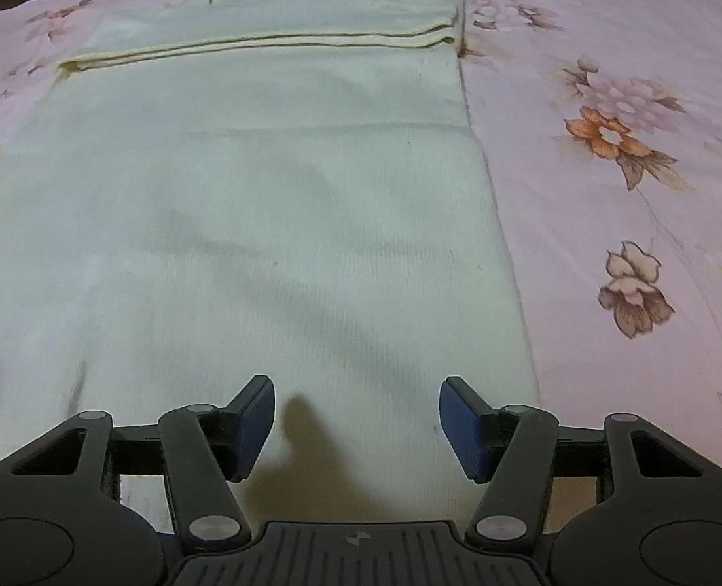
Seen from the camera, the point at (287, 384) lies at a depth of 19.2cm.
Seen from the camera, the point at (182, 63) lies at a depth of 37.8cm.
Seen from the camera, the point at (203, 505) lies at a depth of 6.4cm.
